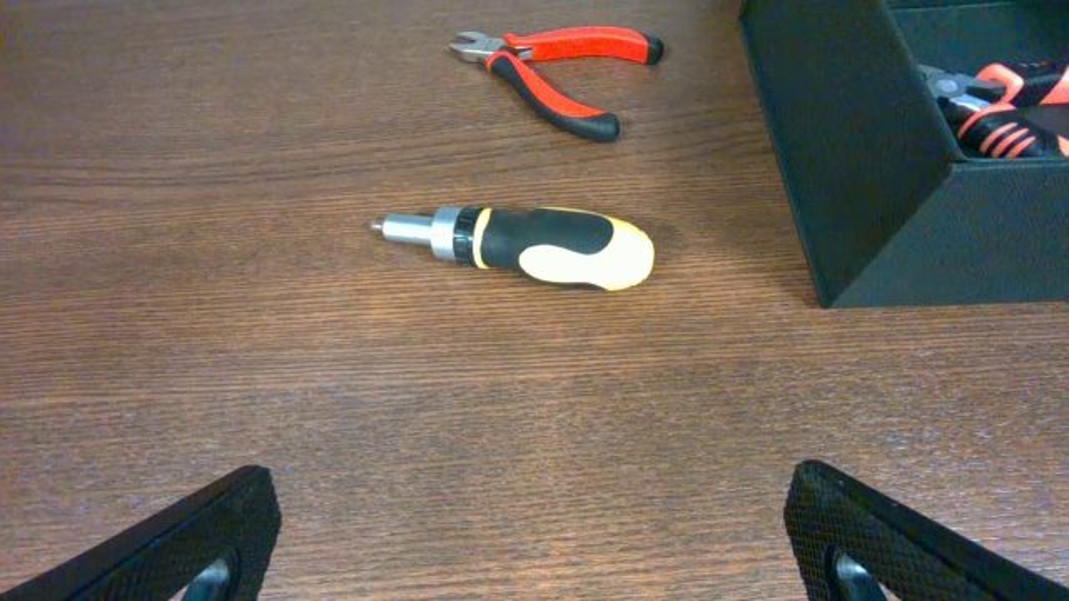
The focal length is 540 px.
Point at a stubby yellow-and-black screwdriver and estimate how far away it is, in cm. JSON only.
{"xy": [533, 246], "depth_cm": 20.0}
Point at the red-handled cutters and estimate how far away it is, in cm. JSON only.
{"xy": [577, 45], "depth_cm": 28.1}
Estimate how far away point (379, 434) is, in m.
0.198
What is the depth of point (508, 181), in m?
0.251
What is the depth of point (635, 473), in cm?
18.6
